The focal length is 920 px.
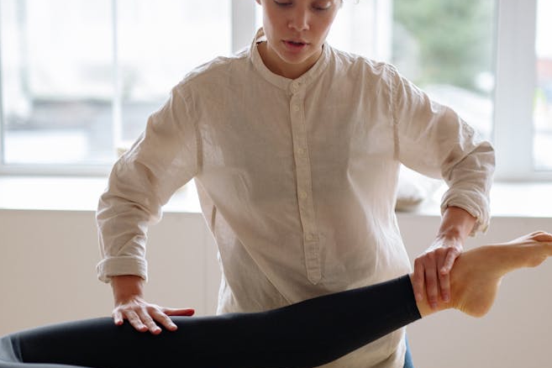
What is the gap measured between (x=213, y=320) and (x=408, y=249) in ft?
2.98

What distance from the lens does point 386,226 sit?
1.85 m

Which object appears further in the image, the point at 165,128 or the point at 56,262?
the point at 56,262

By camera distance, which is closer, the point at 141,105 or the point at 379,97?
the point at 379,97

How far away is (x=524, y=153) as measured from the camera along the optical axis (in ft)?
9.43

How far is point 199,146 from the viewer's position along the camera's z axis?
1.80 metres

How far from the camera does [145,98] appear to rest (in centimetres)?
301

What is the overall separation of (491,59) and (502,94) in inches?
5.0

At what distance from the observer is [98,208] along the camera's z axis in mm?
1827

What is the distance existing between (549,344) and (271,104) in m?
1.20

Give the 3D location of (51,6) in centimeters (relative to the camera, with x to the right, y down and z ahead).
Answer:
(-73, -58, 300)

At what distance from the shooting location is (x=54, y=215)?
100 inches

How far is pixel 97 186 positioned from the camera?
290 cm

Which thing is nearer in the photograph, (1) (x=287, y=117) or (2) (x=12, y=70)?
(1) (x=287, y=117)

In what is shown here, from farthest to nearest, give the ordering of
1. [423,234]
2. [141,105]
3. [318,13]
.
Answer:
[141,105] → [423,234] → [318,13]

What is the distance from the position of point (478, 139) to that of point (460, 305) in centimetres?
34

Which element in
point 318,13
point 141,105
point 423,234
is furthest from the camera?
point 141,105

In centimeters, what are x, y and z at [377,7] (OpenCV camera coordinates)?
(32, -55, 288)

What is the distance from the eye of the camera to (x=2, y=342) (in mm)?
1765

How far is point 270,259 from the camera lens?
1781mm

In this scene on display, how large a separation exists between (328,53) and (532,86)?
124cm

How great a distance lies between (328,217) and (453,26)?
1.36 m

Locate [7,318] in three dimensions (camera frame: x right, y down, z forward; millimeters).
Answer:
(-765, 385, 2615)
